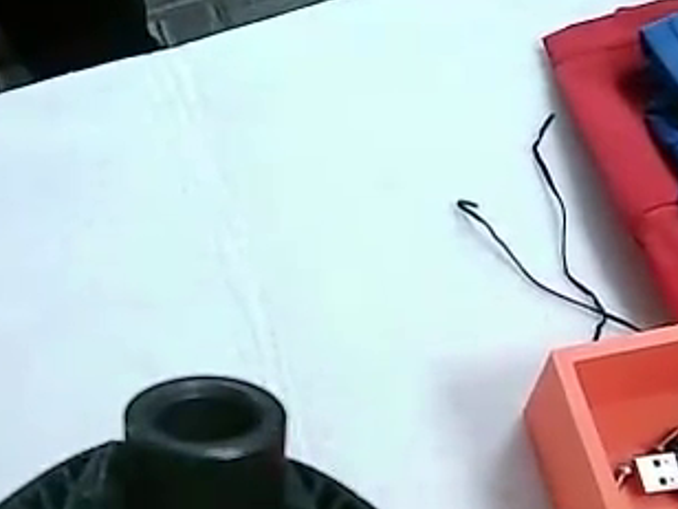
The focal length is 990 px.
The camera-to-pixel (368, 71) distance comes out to 0.42 m.
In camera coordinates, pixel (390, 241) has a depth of 0.38 m.
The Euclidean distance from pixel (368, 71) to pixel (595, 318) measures 0.14 m.
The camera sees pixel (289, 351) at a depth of 0.36 m.
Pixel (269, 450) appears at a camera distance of 0.12 m.
